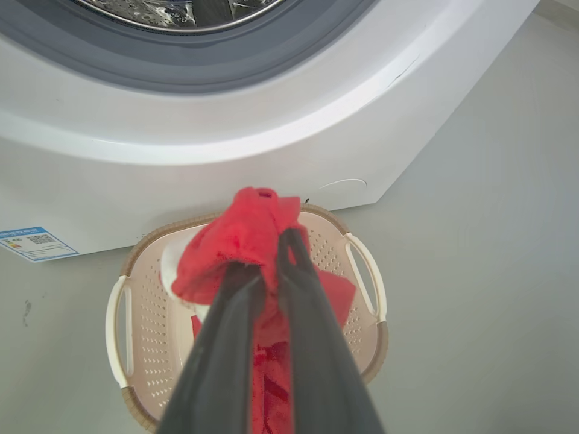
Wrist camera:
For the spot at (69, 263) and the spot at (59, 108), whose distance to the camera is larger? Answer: the spot at (69, 263)
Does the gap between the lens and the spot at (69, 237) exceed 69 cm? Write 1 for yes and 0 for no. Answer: 0
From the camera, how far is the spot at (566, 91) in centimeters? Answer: 90.2 cm
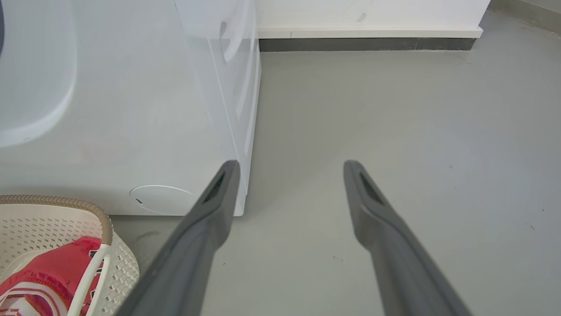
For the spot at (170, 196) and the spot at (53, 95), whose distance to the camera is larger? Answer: the spot at (170, 196)
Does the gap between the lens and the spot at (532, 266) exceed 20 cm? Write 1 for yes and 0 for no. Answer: 1
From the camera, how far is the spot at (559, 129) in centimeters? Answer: 61.2 cm
